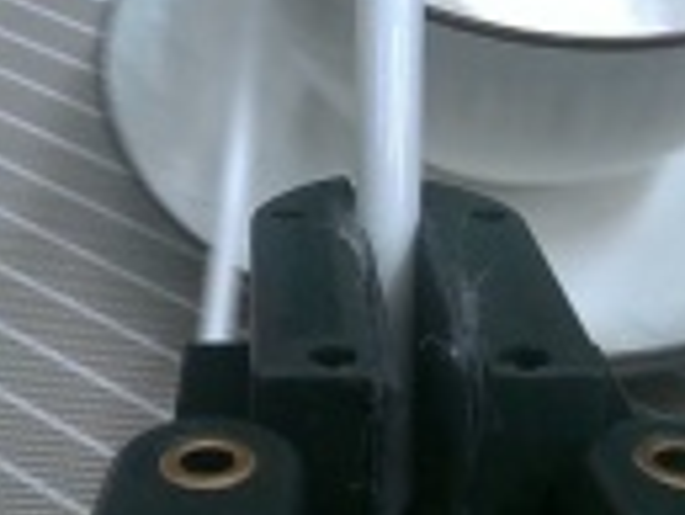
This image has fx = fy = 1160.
- What's farther from the viewpoint: the spot at [666, 453] or the spot at [50, 469]?
- the spot at [50, 469]
- the camera and the spot at [645, 496] less than 0.2 m apart? Reply YES or NO.
- YES
- Less than 0.4 m from the camera: is that where the spot at [18, 353] is? Reply YES or NO.
- YES
- Tell me: the spot at [406, 305] or the spot at [225, 114], which is nearer the camera?
- the spot at [406, 305]
- Range to the spot at [278, 501], in m?
- about 0.068 m
- Say how far the spot at [666, 453] is from the spot at [225, 114]. In m, please.
- about 0.200 m
